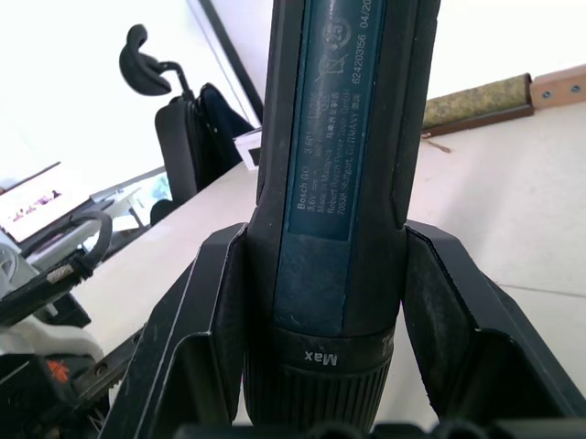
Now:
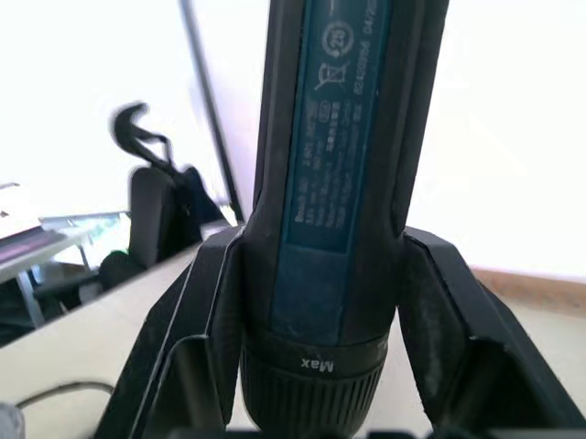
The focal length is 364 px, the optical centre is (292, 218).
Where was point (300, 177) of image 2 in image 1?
moved
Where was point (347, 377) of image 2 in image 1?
on the gripper
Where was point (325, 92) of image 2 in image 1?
moved
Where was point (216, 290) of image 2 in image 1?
on the gripper
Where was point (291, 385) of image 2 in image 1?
on the gripper
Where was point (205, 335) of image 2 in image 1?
on the gripper
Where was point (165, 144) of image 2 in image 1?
[177, 70]
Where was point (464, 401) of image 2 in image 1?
on the gripper
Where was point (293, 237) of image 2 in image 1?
moved
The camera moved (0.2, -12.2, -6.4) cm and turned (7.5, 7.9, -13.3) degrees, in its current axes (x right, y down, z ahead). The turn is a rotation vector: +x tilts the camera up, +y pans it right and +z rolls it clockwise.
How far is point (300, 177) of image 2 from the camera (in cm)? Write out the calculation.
In image 1: it moved, so can't triangulate
Depth by eye ≈ 6.9 cm
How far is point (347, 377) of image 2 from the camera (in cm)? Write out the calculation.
In image 1: it moves with the camera, so can't triangulate
Depth by eye ≈ 8.0 cm
